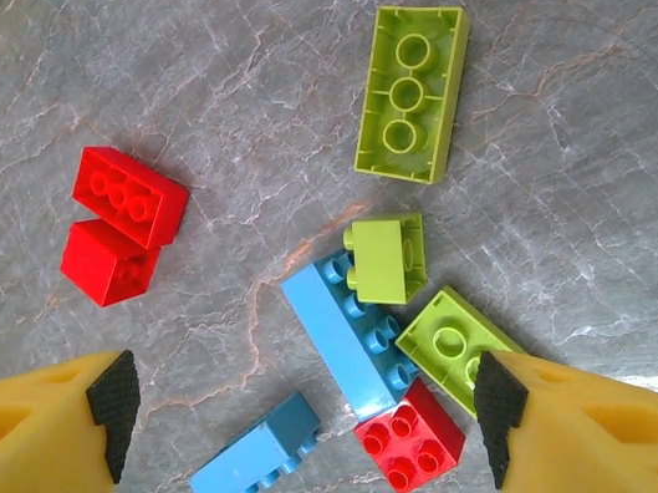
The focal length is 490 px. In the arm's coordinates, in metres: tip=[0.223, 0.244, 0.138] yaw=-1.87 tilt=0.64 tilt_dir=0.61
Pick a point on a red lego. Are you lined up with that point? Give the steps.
Red lego: pixel (413, 440)
Where the gripper would land if lowered straight down: (456, 254)
Offset right in the image: about -0.011 m
Offset up in the image: about -0.074 m
Image right, in the arm's axes = (cos(yaw), sin(yaw)) = (cos(-1.87), sin(-1.87)) = (-0.295, -0.956)
Image up, in the arm's axes = (-sin(yaw), cos(yaw)) = (0.956, -0.295)
Move = offset right * image right + offset up * image up = -0.011 * (-0.295, -0.956) + (-0.074) * (0.956, -0.295) = (-0.067, 0.032) m
New position = tip + move = (0.223, 0.244) + (-0.067, 0.032) = (0.156, 0.276) m
Length of the move = sqrt((-0.067)^2 + 0.032^2) = 0.074 m
Lined up (within 0.02 m)? 0.074 >= 0.02, so no
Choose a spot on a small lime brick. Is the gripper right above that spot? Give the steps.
Small lime brick: pixel (388, 272)
Where the gripper would land if lowered straight down: (456, 254)
Offset right in the image: about -0.018 m
Offset up in the image: about -0.002 m
Image right, in the arm's axes = (cos(yaw), sin(yaw)) = (cos(-1.87), sin(-1.87)) = (-0.295, -0.956)
Image up, in the arm's axes = (-sin(yaw), cos(yaw)) = (0.956, -0.295)
Move = offset right * image right + offset up * image up = -0.018 * (-0.295, -0.956) + (-0.002) * (0.956, -0.295) = (0.003, 0.018) m
New position = tip + move = (0.223, 0.244) + (0.003, 0.018) = (0.226, 0.262) m
Length of the move = sqrt(0.003^2 + 0.018^2) = 0.018 m
Lined up (within 0.02 m)? 0.018 < 0.02, so yes
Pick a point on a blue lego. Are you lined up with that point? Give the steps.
Blue lego: pixel (352, 334)
Where the gripper would land if lowered straight down: (456, 254)
Offset right in the image: about -0.032 m
Offset up in the image: about -0.029 m
Image right, in the arm's axes = (cos(yaw), sin(yaw)) = (cos(-1.87), sin(-1.87)) = (-0.295, -0.956)
Image up, in the arm's axes = (-sin(yaw), cos(yaw)) = (0.956, -0.295)
Move = offset right * image right + offset up * image up = -0.032 * (-0.295, -0.956) + (-0.029) * (0.956, -0.295) = (-0.018, 0.039) m
New position = tip + move = (0.223, 0.244) + (-0.018, 0.039) = (0.205, 0.283) m
Length of the move = sqrt((-0.018)^2 + 0.039^2) = 0.043 m
Lined up (within 0.02 m)? 0.043 >= 0.02, so no
